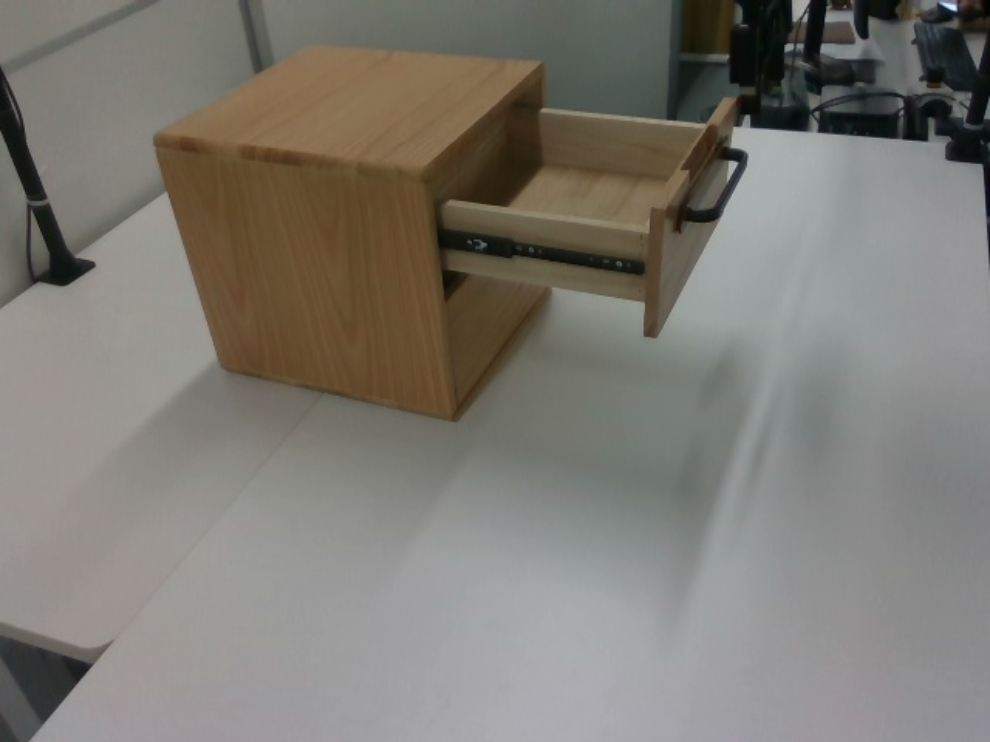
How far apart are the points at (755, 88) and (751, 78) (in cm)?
3.4
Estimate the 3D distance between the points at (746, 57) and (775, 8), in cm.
8.7
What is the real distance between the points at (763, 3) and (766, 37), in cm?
3.9
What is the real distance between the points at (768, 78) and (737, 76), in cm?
12.6
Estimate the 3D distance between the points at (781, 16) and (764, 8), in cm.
4.0
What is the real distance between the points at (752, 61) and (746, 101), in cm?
5.5
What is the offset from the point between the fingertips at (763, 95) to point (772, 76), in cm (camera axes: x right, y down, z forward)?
1.8, -2.9, 2.6
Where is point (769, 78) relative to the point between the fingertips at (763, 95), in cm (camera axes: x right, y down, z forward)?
1.5, -2.8, 2.9
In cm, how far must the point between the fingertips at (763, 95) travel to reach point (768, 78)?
4.4
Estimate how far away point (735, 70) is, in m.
0.994
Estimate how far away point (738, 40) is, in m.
0.974
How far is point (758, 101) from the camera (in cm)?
102.5
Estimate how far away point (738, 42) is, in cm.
97.5
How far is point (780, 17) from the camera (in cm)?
101.5
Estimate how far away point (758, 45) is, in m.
1.008
